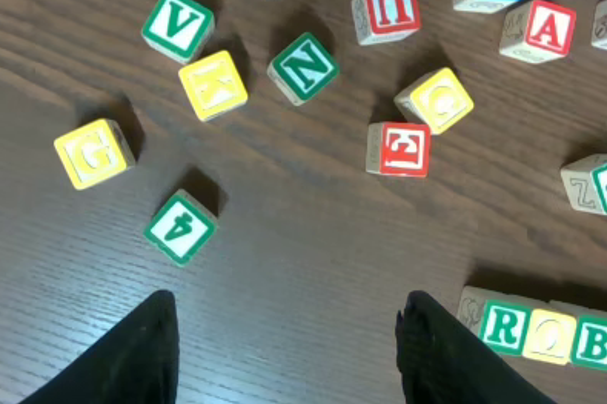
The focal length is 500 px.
Taking depth into account, what's the distance between the yellow cube at (211, 79) and the pale yellow-faced cube at (432, 102)?
[A] 12.8 centimeters
[B] 18.3 centimeters
A
The pale yellow-faced cube at (432, 102) less wide than 2 centimeters?
[A] No
[B] Yes
A
Please check if the yellow cube at (211, 79)'s width goes beyond 2 centimeters.
[A] Yes
[B] No
A
the depth at the pale yellow-faced cube at (432, 102)?
[A] 47.5 centimeters
[B] 29.0 centimeters
[C] 77.7 centimeters
B
